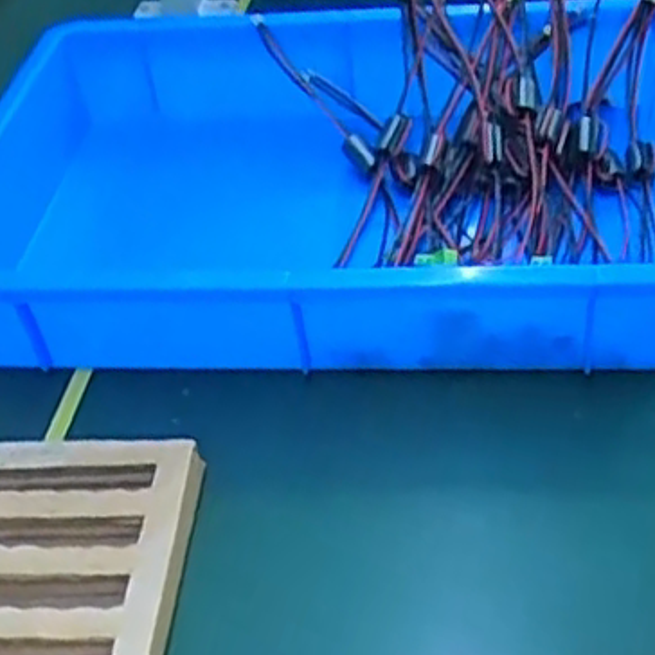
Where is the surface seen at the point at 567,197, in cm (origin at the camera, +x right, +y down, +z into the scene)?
(14.0, -7.6, 59.6)

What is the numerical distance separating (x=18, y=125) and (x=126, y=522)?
286mm

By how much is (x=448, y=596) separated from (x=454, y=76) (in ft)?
1.101

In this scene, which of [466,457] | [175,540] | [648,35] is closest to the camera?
[175,540]

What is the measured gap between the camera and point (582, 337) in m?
0.508

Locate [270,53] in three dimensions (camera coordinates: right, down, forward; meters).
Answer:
(-0.037, -0.178, 0.665)

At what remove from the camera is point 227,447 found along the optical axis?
51.7 cm

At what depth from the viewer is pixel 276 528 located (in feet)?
1.597

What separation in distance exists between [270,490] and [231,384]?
7.8 cm

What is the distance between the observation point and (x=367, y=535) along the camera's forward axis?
0.485 meters

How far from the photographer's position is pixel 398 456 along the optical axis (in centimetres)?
51.8

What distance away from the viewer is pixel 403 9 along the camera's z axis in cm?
65.0

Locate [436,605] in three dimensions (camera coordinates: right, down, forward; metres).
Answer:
(0.049, 0.124, 0.456)

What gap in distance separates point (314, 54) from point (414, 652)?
39.7 cm

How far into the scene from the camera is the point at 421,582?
1.525ft

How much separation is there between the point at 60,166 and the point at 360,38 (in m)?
0.209

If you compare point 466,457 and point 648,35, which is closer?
point 466,457

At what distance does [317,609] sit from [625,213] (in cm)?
30.3

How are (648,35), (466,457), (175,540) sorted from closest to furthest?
(175,540)
(466,457)
(648,35)

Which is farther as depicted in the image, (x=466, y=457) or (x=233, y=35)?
(x=233, y=35)

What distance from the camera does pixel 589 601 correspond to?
18.43 inches

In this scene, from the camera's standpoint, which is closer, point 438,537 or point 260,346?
point 438,537

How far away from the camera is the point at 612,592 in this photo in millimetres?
473
